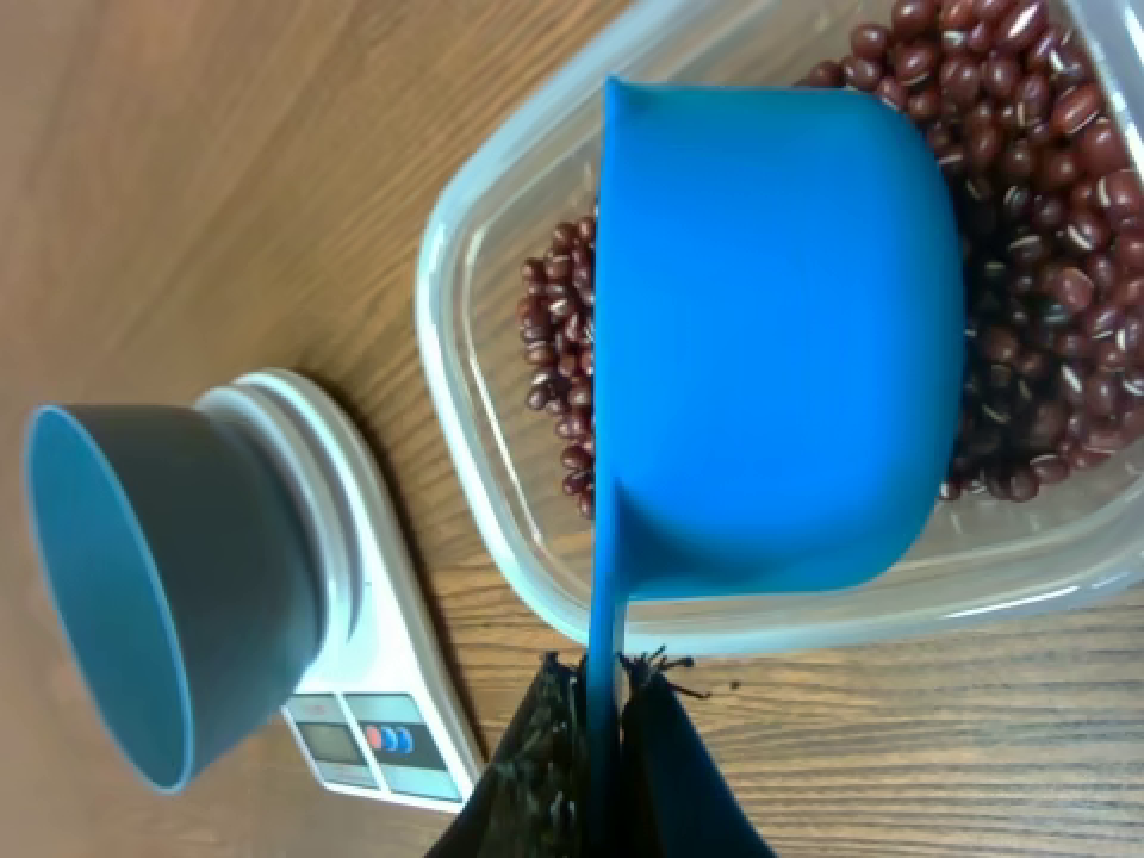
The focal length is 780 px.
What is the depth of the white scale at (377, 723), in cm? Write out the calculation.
Physical size ≈ 21.8 cm
Edge pixels: (253, 372), (406, 804)
Apparent size = √((406 - 253)² + (804 - 372)²) = 458 px
Depth = focal length × physical size / apparent size = 780 × 21.8 / 458 = 37.1 cm
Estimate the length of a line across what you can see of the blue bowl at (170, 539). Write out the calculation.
Physical size ≈ 13.8 cm
Edge pixels: (113, 405), (245, 735)
Apparent size = √((245 - 113)² + (735 - 405)²) = 355 px
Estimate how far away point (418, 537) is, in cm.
34.2
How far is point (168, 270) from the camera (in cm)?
45.8
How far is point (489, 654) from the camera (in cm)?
32.7
